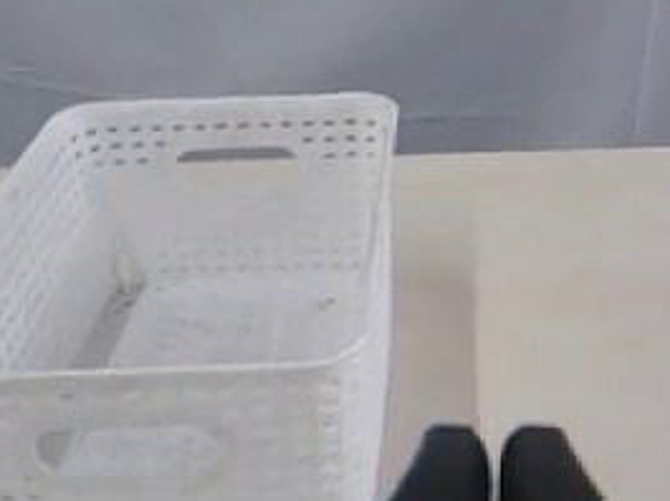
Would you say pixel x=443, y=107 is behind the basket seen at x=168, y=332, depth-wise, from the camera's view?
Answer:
Yes
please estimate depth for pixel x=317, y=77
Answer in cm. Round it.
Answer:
107
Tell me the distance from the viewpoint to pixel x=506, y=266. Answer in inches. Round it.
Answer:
23
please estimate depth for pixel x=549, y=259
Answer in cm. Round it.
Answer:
58
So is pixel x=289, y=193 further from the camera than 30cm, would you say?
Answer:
Yes
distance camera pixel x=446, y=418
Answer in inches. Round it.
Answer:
19
